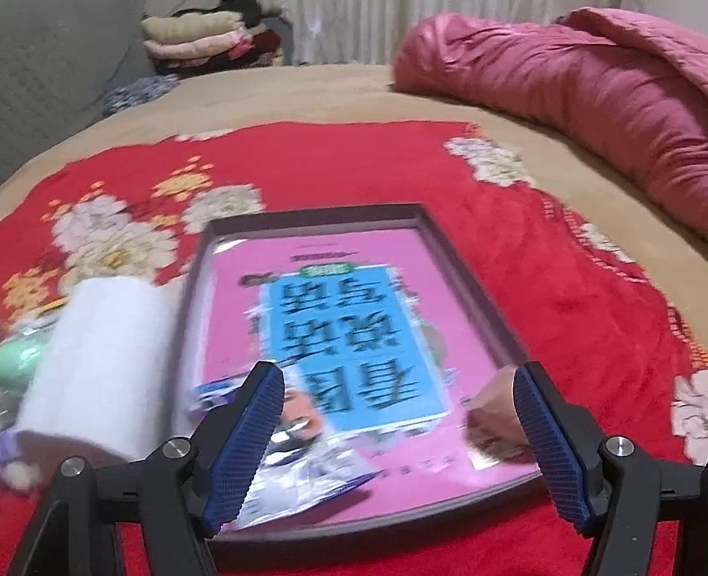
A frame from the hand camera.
Q1. Order the pink tray seen at 345,222 and pixel 237,499 by distance to the camera: which is closest?
A1. pixel 237,499

Q2. How far is the red blanket seen at 537,235 from where the picture was taken? [cm] Digits only.
A2. 39.9

Q3. Say the depth of the rose-pink quilt seen at 664,133. [cm] Digits only.
A3. 42.5

Q4. How far is pixel 588,372 from me, looking through this camera? [cm] Digits only.
A4. 24.8

Q5. What depth would a depth sensor at the camera report for pixel 202,447? [cm] Digits only.
A5. 8.0

Q6. Estimate how far from the lens pixel 263,16 is. [cm] Digits only.
A6. 212.7

